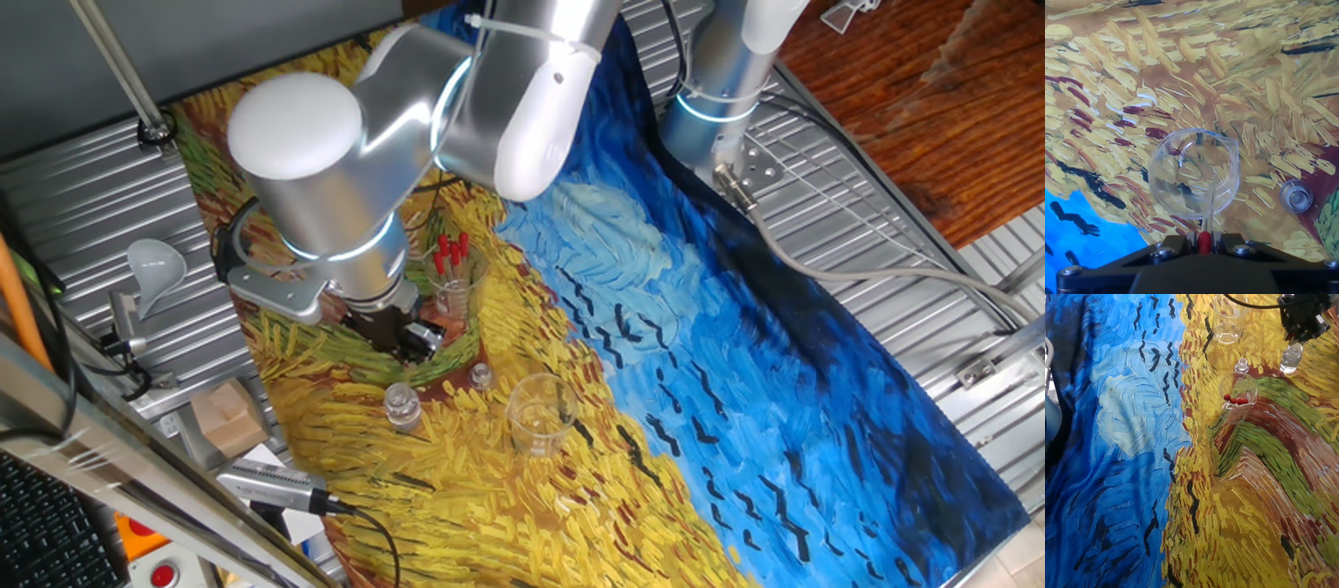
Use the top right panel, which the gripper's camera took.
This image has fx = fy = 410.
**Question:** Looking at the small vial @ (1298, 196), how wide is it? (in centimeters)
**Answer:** 3.9

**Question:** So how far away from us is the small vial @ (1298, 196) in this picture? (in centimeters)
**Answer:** 47.2

